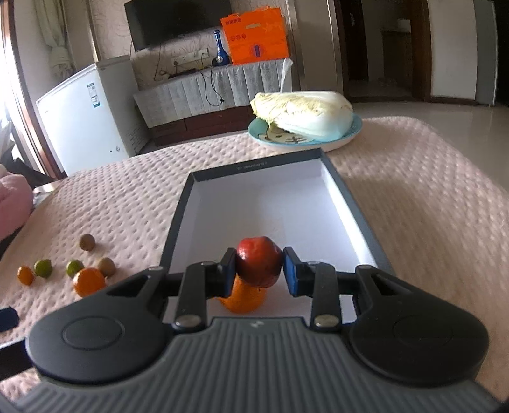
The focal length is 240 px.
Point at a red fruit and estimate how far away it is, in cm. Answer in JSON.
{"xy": [258, 263], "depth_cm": 11.5}
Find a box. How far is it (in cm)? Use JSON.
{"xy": [294, 198], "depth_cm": 27.9}
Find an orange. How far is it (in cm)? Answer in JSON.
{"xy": [89, 280], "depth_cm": 18.8}
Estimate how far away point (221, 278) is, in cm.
8.9
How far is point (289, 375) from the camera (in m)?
0.039
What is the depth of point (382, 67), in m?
2.651
